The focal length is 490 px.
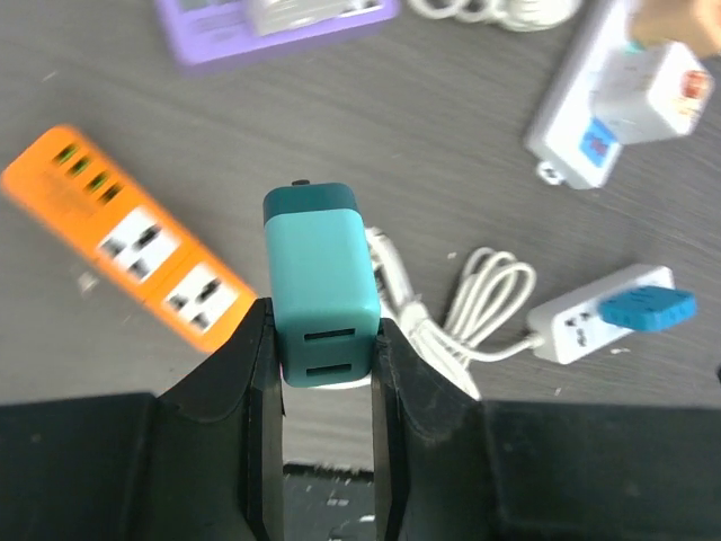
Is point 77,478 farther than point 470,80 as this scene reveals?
No

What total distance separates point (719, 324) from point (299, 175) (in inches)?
20.93

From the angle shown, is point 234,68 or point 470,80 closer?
point 234,68

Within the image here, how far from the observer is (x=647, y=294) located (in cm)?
44.0

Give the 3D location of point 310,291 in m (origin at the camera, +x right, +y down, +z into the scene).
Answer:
(-0.012, 0.005, 0.117)

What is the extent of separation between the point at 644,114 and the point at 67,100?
41.9 cm

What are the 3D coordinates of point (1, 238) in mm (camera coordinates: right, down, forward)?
(-218, -19, 285)

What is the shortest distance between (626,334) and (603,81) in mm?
257

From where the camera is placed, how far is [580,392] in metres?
0.495

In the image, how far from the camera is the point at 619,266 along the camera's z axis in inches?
19.77

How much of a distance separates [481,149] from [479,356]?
6.92 inches

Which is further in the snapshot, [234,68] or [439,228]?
[439,228]

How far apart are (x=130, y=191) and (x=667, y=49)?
1.329 feet

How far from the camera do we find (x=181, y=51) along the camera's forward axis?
11.42 inches

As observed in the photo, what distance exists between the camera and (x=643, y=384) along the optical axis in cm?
53.3

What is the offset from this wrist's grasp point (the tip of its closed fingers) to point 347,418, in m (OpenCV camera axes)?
(-0.002, 0.100, 0.242)

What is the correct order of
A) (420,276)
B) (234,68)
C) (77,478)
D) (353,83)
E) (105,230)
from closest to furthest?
(77,478) → (105,230) → (234,68) → (353,83) → (420,276)

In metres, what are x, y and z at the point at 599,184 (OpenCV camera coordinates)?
(0.213, -0.077, 0.440)

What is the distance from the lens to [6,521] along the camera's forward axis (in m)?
0.029

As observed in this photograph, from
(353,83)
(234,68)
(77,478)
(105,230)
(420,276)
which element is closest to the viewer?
(77,478)

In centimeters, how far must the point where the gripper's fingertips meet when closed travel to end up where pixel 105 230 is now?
19.8

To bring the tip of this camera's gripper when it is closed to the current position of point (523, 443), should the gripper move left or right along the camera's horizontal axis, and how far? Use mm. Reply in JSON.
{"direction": "right", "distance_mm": 21}

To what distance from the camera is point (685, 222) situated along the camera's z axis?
1.768ft

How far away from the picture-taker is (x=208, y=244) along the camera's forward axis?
0.334 metres

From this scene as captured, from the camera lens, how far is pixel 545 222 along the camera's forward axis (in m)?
0.457

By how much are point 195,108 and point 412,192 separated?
176 mm

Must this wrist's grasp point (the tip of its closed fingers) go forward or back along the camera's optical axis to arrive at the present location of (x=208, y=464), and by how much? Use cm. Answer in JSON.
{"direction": "back", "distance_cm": 9.9}
